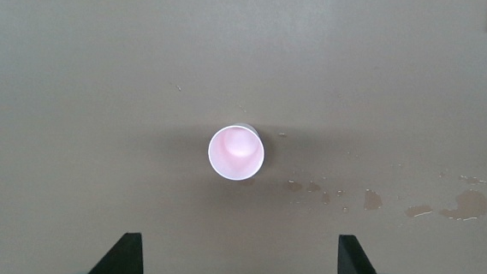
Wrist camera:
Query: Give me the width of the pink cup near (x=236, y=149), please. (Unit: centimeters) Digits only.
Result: 8.4
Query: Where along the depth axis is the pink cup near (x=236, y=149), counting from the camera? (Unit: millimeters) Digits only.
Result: 525
